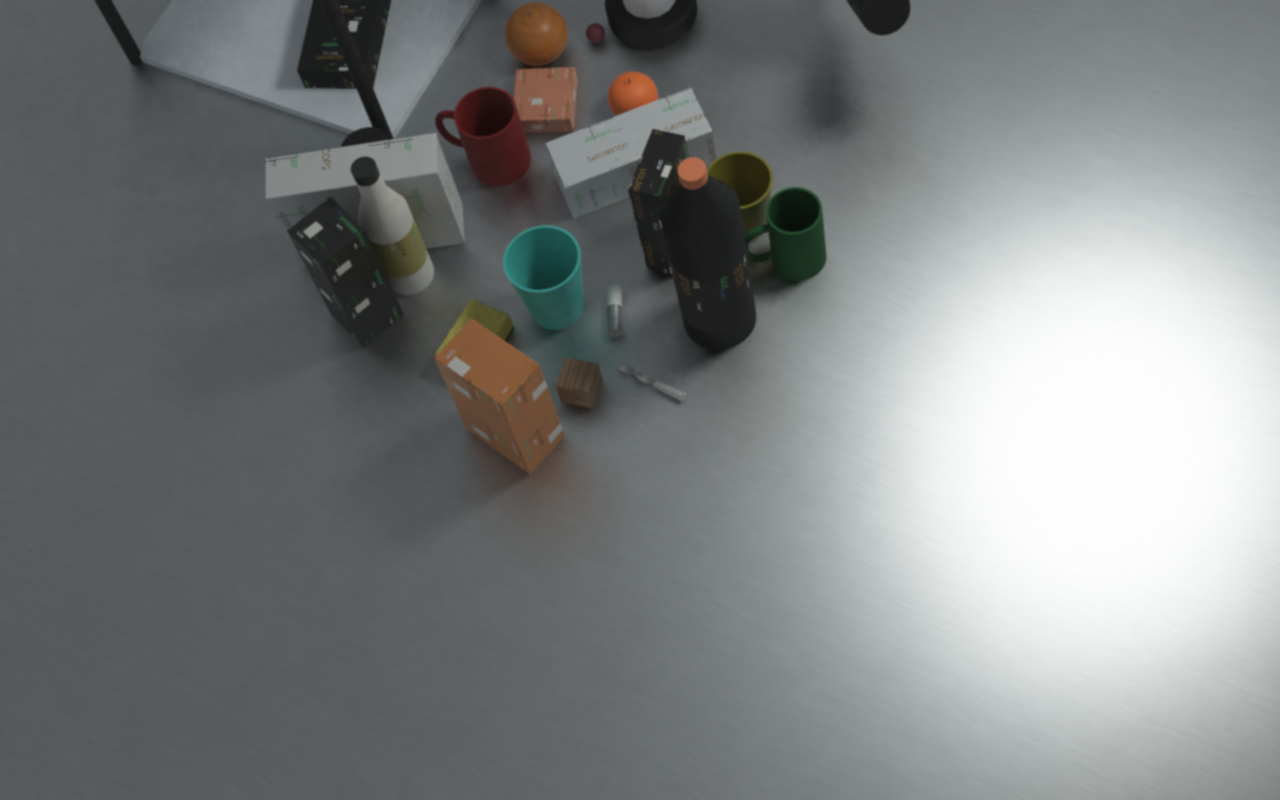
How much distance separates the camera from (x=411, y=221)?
7.712ft

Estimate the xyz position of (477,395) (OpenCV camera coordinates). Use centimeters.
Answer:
(-17.9, -0.5, 219.4)

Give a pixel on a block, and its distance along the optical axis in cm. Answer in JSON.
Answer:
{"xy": [579, 382], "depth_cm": 231.0}

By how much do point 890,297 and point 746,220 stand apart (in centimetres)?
19.3

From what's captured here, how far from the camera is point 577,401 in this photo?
2.331 meters

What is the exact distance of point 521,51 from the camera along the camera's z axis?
8.330ft

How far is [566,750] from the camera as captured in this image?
214.4cm

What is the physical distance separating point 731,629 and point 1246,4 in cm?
103.8

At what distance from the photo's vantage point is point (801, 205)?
235.0 cm

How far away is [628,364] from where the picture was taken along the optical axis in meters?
2.348

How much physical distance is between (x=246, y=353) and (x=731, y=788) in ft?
2.674

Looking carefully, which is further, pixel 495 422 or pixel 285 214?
pixel 285 214

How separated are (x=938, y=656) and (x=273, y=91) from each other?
1.150 metres

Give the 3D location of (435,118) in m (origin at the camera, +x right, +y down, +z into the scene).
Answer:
(-0.254, -0.350, 2.476)

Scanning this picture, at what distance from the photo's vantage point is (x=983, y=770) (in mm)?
2075

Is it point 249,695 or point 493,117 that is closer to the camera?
point 249,695

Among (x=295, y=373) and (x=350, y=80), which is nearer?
(x=295, y=373)

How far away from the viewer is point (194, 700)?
2.228 metres
